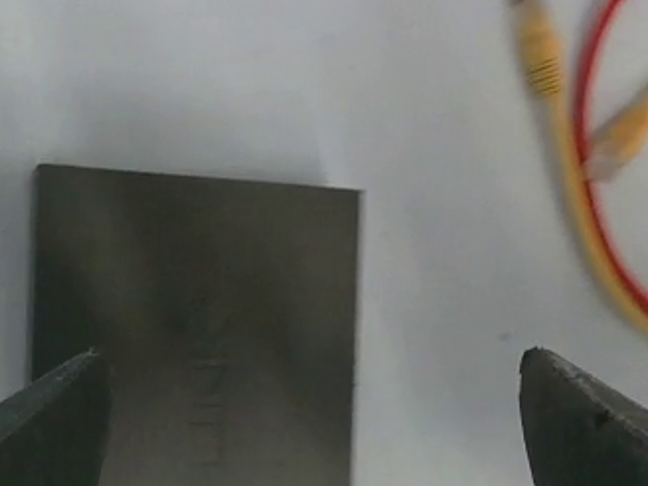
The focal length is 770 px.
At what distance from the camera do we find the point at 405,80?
0.947 ft

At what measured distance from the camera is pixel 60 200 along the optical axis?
0.702 feet

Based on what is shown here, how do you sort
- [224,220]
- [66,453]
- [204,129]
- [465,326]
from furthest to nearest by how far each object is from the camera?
1. [465,326]
2. [204,129]
3. [224,220]
4. [66,453]

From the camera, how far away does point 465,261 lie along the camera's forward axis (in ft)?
0.98

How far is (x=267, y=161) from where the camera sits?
0.27m

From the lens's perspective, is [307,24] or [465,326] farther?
[465,326]

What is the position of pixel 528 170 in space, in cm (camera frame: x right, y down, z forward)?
(8.2, -2.9, 31.2)

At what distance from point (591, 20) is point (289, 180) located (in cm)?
15.5

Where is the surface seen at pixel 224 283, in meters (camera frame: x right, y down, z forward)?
(-0.030, 0.012, 0.233)

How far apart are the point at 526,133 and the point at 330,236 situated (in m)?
0.11

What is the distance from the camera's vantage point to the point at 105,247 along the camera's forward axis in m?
0.22

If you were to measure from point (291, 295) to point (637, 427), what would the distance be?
15.0cm

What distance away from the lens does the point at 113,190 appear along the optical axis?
0.722 feet

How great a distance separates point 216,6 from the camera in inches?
10.16

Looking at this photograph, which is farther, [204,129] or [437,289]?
[437,289]

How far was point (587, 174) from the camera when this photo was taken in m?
0.31

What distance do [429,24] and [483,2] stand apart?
0.03 m

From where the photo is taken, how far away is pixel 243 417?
0.767ft

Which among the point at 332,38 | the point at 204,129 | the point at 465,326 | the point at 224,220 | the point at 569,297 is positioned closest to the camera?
the point at 224,220

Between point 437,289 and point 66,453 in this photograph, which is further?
point 437,289

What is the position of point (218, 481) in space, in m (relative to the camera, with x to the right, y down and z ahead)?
(-0.032, 0.072, 0.230)

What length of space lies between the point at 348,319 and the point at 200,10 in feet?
0.37
